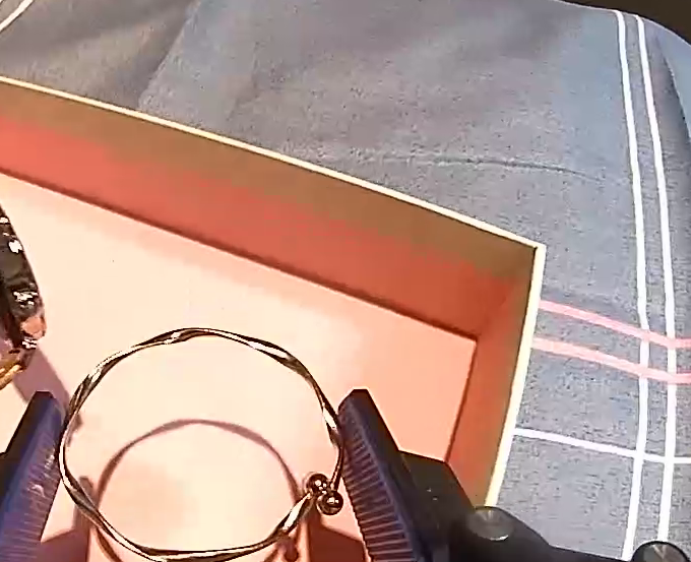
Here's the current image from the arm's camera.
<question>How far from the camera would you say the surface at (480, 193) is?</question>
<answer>I'd estimate 226 mm.</answer>
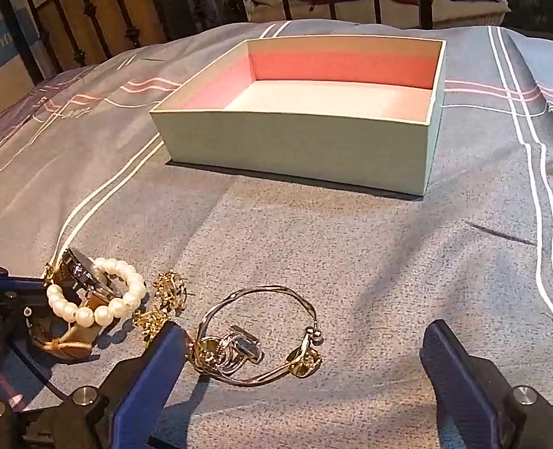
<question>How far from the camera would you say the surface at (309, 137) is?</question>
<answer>I'd estimate 197 mm.</answer>
